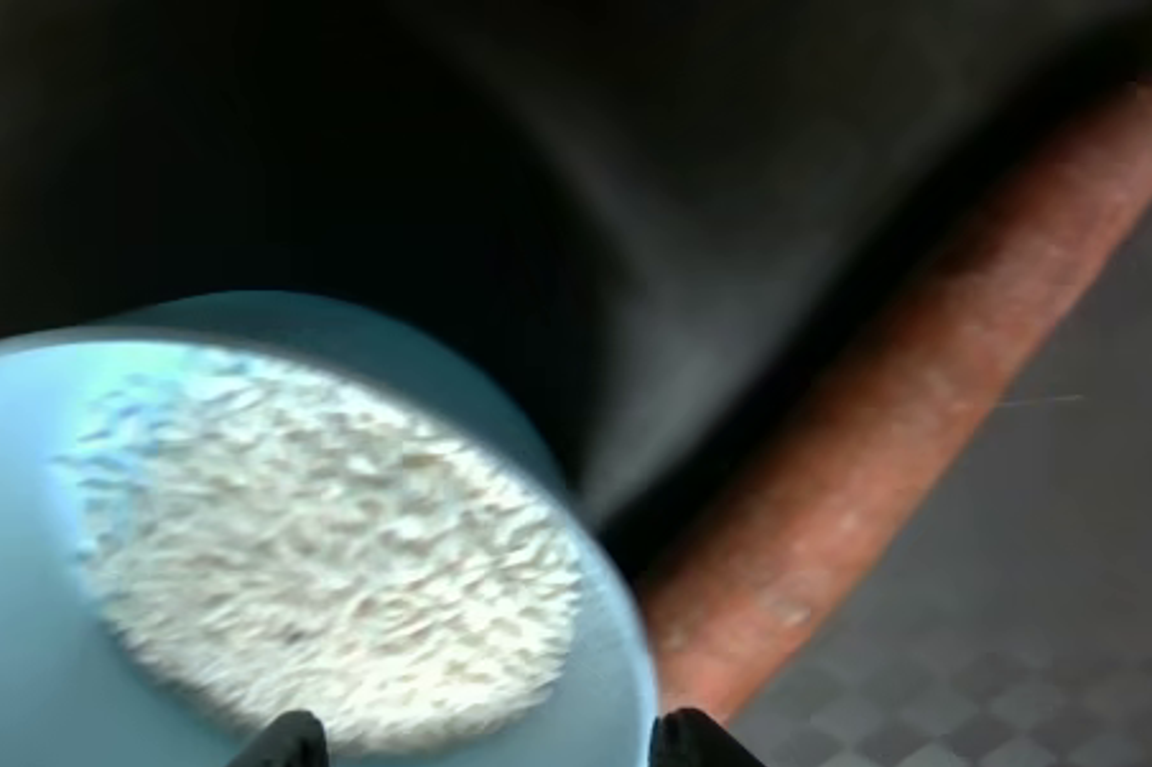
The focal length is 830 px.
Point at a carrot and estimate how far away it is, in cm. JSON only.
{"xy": [793, 536], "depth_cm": 12.4}
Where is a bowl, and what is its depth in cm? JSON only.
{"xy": [6, 724], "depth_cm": 14.3}
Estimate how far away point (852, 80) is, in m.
0.113
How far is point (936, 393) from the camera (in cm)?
11.4
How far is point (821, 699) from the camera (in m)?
0.172
